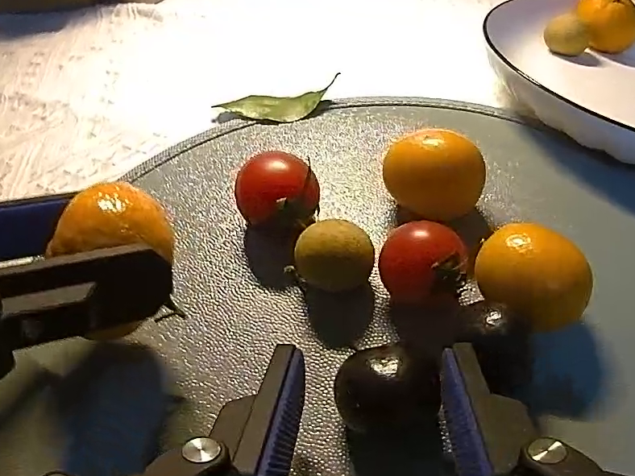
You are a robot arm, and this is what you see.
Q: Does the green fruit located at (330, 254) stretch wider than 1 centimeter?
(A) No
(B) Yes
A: (B) Yes
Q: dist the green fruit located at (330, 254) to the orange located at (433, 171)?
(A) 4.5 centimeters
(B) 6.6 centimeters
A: (A) 4.5 centimeters
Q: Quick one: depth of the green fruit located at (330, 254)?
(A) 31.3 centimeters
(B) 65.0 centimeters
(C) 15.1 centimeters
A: (C) 15.1 centimeters
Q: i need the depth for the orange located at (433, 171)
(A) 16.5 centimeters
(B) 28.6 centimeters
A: (A) 16.5 centimeters
